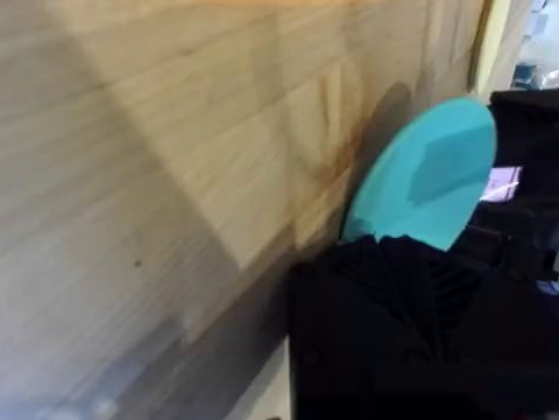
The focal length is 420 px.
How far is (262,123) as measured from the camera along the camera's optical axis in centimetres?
11.4

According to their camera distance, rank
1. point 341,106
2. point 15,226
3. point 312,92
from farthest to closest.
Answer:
point 341,106, point 312,92, point 15,226

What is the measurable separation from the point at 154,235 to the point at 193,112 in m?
0.027

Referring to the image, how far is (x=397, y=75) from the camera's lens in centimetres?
20.5

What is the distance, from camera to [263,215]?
0.420ft

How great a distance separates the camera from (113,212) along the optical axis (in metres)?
0.078

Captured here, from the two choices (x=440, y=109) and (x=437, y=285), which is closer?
(x=437, y=285)

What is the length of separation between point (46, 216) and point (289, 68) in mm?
76

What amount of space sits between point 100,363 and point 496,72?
2.167ft

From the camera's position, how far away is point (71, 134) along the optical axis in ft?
0.219

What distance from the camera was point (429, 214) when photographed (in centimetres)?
21.5

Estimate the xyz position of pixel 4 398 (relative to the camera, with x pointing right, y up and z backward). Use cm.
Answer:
(-4.5, -3.1, -6.9)

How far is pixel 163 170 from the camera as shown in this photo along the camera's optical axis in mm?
86

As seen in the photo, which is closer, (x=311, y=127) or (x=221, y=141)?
(x=221, y=141)

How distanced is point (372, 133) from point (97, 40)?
12.9 cm

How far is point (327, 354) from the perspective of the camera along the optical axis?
12.8 centimetres

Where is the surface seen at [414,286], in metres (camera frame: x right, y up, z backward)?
(0.050, -0.028, -0.157)

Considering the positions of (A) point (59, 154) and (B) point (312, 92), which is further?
(B) point (312, 92)

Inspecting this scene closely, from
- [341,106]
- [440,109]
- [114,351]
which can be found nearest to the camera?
[114,351]

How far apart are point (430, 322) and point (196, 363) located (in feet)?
0.247

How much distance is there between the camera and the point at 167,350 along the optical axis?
10.4 centimetres

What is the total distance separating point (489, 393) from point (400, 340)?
0.032 m

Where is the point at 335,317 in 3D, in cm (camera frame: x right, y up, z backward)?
(1.8, -3.5, -13.7)
